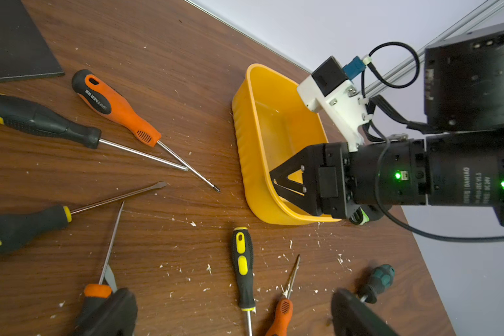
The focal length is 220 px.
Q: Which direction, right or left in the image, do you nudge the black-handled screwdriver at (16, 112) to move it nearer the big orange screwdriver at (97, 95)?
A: Right
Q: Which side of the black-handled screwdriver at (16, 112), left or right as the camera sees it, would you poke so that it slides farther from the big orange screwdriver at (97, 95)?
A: Right
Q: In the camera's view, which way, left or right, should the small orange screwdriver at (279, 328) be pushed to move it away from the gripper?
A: Right
